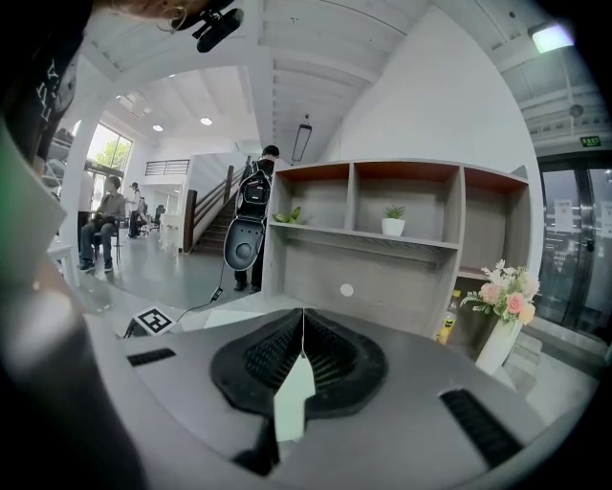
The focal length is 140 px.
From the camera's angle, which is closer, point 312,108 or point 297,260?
point 297,260

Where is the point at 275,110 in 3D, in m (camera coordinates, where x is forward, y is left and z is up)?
(1.804, 0.467, 2.042)

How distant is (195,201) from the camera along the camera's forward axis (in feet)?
8.154

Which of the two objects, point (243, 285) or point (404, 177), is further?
point (243, 285)

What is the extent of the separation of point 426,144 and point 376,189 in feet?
1.882

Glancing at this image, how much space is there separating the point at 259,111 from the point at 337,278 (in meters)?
2.429

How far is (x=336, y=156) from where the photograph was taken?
6.818ft

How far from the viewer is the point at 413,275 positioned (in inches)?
16.13

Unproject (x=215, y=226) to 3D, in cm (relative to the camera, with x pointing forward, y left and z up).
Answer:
(321.5, 221.6, 32.6)

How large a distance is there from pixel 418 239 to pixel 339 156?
2035 millimetres

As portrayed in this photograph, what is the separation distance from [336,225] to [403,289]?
0.340 metres

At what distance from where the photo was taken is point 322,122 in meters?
2.015

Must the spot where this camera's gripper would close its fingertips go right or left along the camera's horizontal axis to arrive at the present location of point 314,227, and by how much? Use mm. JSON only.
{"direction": "right", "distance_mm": 35}

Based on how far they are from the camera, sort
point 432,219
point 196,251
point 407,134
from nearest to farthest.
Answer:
point 432,219, point 407,134, point 196,251

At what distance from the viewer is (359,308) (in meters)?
0.505

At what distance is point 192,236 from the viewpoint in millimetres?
2547

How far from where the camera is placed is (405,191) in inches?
16.62

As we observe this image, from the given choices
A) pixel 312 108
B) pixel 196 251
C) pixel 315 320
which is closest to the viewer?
pixel 315 320

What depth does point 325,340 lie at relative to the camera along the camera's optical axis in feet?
0.261

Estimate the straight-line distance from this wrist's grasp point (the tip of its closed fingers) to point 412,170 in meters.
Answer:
0.482

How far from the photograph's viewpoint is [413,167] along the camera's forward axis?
0.331 m

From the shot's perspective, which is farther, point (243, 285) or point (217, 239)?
point (217, 239)

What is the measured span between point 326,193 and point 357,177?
0.162m

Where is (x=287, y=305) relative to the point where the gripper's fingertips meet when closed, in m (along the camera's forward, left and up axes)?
(0.465, 0.069, -0.226)

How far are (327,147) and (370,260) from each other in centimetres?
287.7

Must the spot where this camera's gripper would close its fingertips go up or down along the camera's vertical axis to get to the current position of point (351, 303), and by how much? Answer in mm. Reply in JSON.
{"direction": "down", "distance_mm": 198}

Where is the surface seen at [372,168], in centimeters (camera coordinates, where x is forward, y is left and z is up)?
(40.2, -21.0, 22.2)
